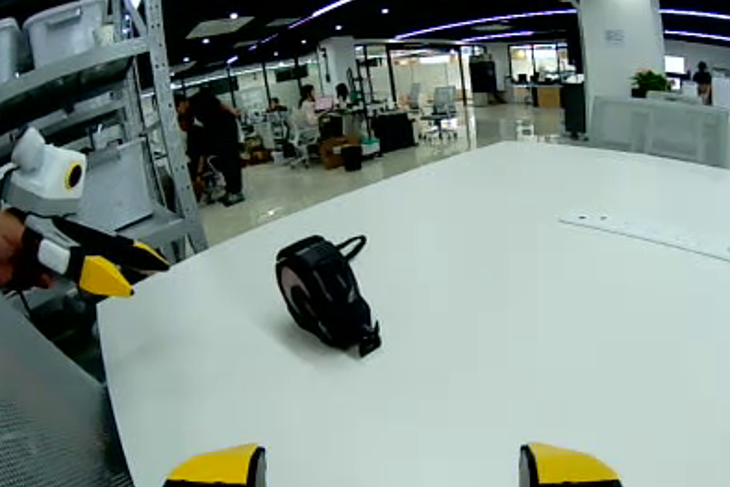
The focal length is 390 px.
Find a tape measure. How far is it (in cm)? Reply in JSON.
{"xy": [325, 289], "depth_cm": 31.1}
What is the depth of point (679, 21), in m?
4.157
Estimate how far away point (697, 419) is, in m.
0.190
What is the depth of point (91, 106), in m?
1.499
